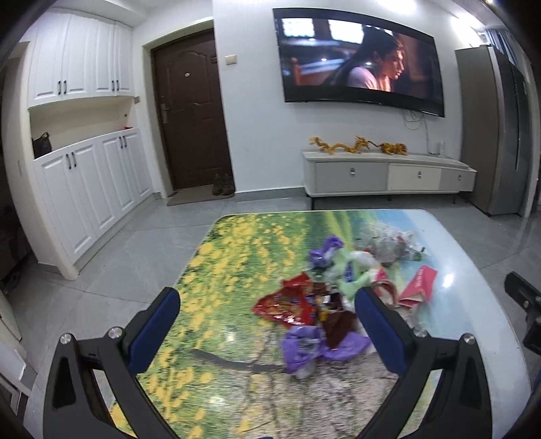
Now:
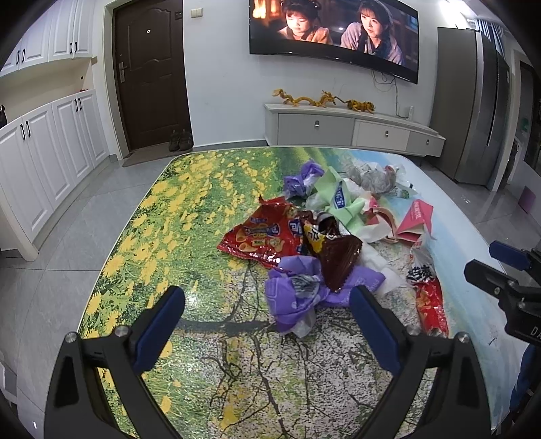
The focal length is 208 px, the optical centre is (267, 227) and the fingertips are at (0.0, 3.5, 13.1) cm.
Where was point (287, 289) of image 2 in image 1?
[293, 347]
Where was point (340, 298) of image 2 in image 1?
[335, 354]
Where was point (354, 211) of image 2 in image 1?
[360, 285]
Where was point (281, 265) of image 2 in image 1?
[292, 331]
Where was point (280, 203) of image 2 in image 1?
[297, 283]
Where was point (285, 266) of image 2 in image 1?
[294, 332]
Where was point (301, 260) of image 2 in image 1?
[306, 329]
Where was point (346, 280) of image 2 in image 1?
[340, 342]
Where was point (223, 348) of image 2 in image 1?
[248, 380]
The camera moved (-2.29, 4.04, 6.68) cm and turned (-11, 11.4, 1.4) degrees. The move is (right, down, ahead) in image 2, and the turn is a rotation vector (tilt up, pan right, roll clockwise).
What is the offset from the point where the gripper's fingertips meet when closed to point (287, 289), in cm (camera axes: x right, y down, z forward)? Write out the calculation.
In image 1: (293, 347)
Lens distortion: too large to triangulate
Estimated depth ≈ 13.3 cm
Right of the camera = (x − centre x) × depth ÷ focal length = (287 − 267) × 13.3 ÷ 208 = 1.3 cm
Down from the camera = (y − centre y) × depth ÷ focal length = (289 − 227) × 13.3 ÷ 208 = 4.0 cm
From the fingertips = (right, down, depth) − fingertips = (1.3, 4.0, 13.3) − (0.0, 3.5, 13.1) = (1.3, 0.5, 0.2) cm
Would the fingertips close on that exact spot? yes
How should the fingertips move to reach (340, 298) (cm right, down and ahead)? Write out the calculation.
In image 1: (335, 354)
Lens distortion: too large to triangulate
Estimated depth ≈ 15.0 cm
Right of the camera ≈ 5.7 cm
Down from the camera ≈ 5.6 cm
From the fingertips = (right, down, depth) − fingertips = (5.7, 5.6, 15.0) − (0.0, 3.5, 13.1) = (5.7, 2.1, 1.9) cm
Would the fingertips close on that exact spot? no
